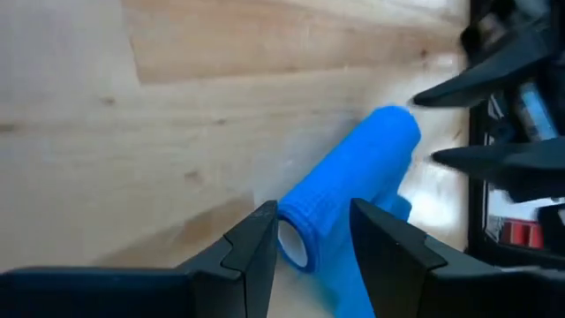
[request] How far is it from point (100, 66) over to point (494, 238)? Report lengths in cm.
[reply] 60.1 cm or so.
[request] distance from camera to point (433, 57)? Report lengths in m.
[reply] I'd say 0.266 m.
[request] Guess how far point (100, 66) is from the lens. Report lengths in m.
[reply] Close to 0.072 m.
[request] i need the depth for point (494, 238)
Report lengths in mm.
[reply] I'd estimate 485 mm.
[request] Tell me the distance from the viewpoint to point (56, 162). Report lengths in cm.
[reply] The depth is 6.7 cm.
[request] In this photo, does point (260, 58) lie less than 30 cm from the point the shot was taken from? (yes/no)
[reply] Yes.
